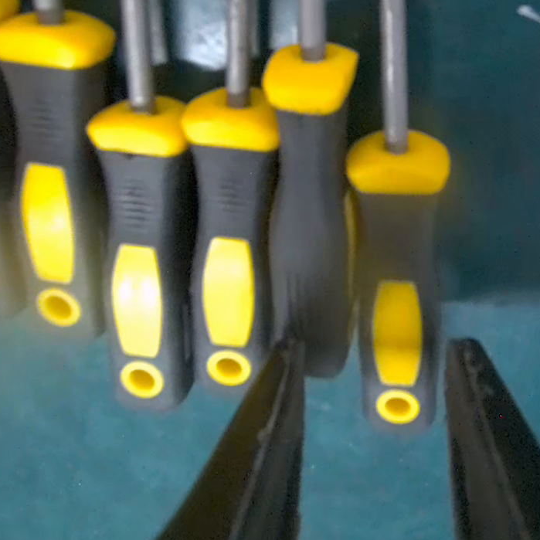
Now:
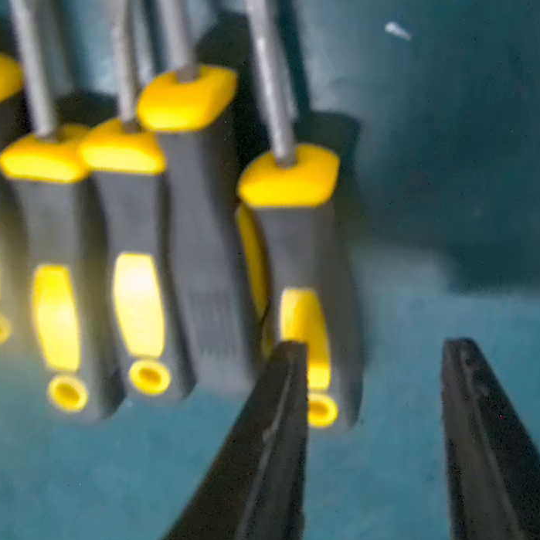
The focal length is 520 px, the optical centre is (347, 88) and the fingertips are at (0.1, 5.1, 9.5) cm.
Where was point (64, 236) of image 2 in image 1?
[153, 215]
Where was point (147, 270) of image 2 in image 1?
[240, 255]
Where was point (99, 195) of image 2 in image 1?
[196, 173]
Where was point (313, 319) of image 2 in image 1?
[409, 313]
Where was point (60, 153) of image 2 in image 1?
[158, 125]
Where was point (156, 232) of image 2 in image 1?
[256, 215]
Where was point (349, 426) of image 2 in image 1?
[427, 423]
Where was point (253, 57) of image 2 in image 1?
[379, 36]
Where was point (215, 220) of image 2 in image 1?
[323, 206]
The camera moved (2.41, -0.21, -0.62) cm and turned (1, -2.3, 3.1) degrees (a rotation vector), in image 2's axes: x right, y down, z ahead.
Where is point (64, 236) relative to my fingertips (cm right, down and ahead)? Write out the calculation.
In image 1: (153, 215)
Lens distortion: small
Without the rotation = (153, 215) rotated by (-1, 2.3, -3.1) degrees = (183, 233)
Disparity in x = 183 - 64 = 119 px
Pixels from centre = 183 - 347 = -164 px
Depth = (focal length * move right - pixels from centre * move ahead) / disparity = (520 * 2.41 - (-164) * (-0.62)) / 119 = (1253.2 - 101.68) / 119 = 1151.52 / 119 = 9.7 cm
Right of the camera: about -5.3 cm
Down from the camera: about 2.6 cm
From the fingertips = (right, down, depth) - fingertips = (-5.3, 2.6, 9.7) - (0.1, 5.1, 9.5) = (-5.4, -2.5, 0.2) cm
Between the fingers? no
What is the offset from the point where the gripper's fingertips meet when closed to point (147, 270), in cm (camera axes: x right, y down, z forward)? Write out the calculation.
In image 1: (240, 255)
Lens distortion: small
Without the rotation = (240, 255) rotated by (-1, 2.3, -3.1) degrees = (270, 269)
Disparity in x = 270 - 147 = 123 px
Pixels from centre = 270 - 347 = -77 px
Depth = (focal length * move right - pixels from centre * move ahead) / disparity = (520 * 2.41 - (-77) * (-0.62)) / 123 = (1253.2 - 47.74) / 123 = 1205.46 / 123 = 9.8 cm
Right of the camera: about -3.8 cm
Down from the camera: about 3.2 cm
From the fingertips = (right, down, depth) - fingertips = (-3.8, 3.2, 9.8) - (0.1, 5.1, 9.5) = (-3.9, -1.9, 0.3) cm
Between the fingers? maybe
